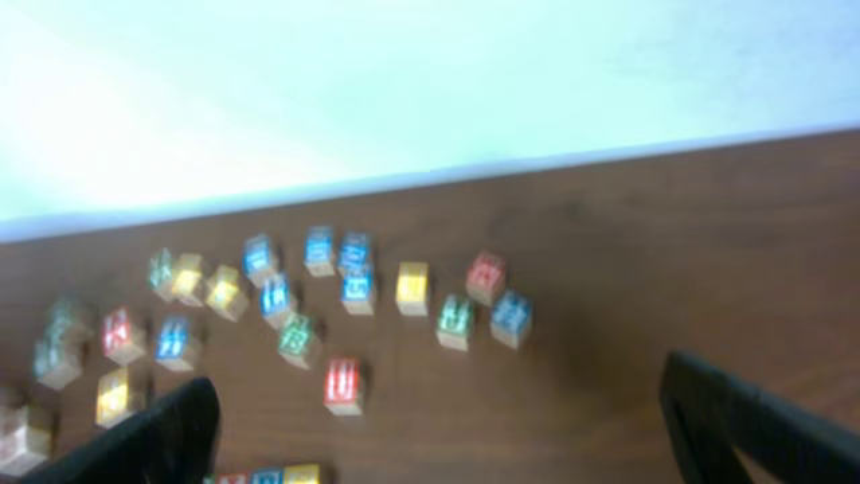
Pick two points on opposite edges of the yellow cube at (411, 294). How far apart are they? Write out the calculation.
True span: about 6.0 cm
Opposite edges: (411, 262), (411, 315)
Span in the image = 315 - 262 = 53 px
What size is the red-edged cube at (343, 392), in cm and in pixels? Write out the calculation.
True span: about 5.1 cm
Opposite edges: (342, 415), (345, 358)
Span in the image = sqrt((345 - 342)^2 + (415 - 358)^2) = 57 px
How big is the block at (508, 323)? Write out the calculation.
True span: about 4.6 cm
Opposite edges: (498, 339), (524, 300)
Span in the image = sqrt((524 - 498)^2 + (339 - 300)^2) = 47 px
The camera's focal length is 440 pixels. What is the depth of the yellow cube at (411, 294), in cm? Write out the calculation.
Distance from the camera = focal length * true span / span in the image = 440 * 6.0 / 53 = 49.8 cm
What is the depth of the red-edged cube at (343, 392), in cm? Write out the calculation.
Distance from the camera = focal length * true span / span in the image = 440 * 5.1 / 57 = 39.4 cm
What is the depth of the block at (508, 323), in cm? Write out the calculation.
Distance from the camera = focal length * true span / span in the image = 440 * 4.6 / 47 = 43.1 cm
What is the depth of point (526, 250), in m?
0.50
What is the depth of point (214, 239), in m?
0.60
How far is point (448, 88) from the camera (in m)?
0.49
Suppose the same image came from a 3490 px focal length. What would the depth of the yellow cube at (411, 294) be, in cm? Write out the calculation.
Distance from the camera = focal length * true span / span in the image = 3490 * 6.0 / 53 = 395.1 cm
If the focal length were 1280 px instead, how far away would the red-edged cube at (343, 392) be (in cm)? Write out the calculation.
Distance from the camera = focal length * true span / span in the image = 1280 * 5.1 / 57 = 114.5 cm
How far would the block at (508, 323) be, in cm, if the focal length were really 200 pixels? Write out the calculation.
Distance from the camera = focal length * true span / span in the image = 200 * 4.6 / 47 = 19.6 cm
